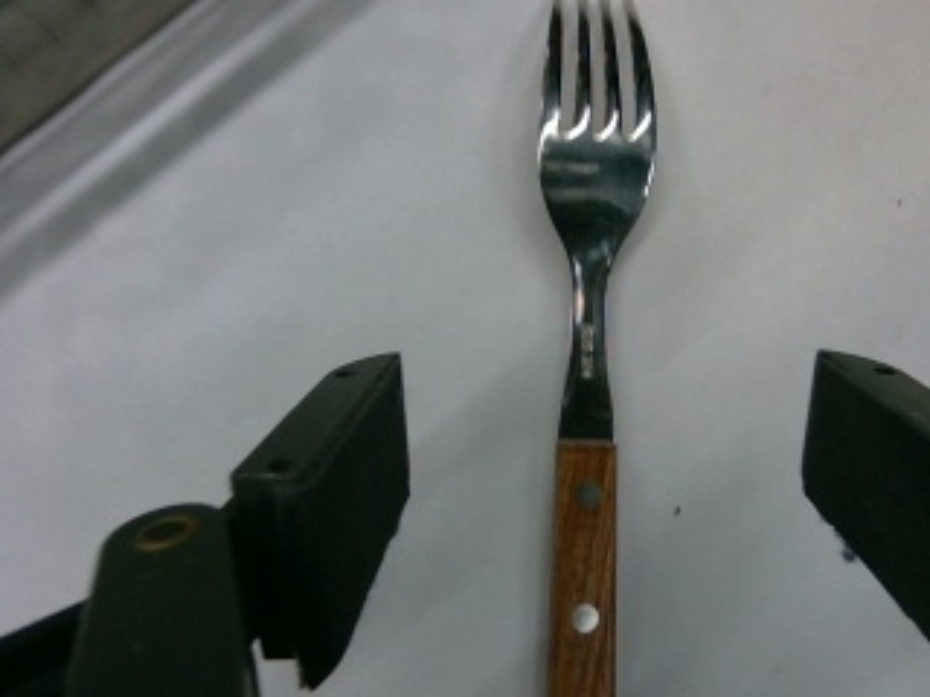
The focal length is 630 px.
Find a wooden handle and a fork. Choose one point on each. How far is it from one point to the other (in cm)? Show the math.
Wooden handle: pixel (582, 582), depth ≈ 13.7 cm
Fork: pixel (594, 152), depth ≈ 13.8 cm
Offset in the image plane ≈ 9.4 cm
Depth offset = 13.8 - 13.7 = 0.1 cm
Total distance = √(offset in the image plane² + depth offset²) = √(9.4² + 0.1²) = 9.4 cm
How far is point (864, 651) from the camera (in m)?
0.151
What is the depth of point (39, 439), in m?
0.139
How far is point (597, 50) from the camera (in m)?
0.146
